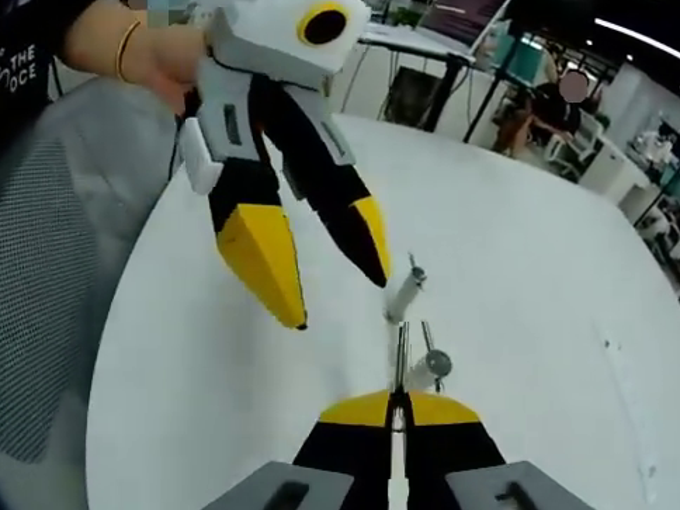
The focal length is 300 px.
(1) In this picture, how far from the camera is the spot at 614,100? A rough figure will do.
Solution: Approx. 291 centimetres
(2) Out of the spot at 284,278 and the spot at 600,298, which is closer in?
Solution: The spot at 284,278
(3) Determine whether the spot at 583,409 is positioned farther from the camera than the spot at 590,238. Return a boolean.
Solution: False
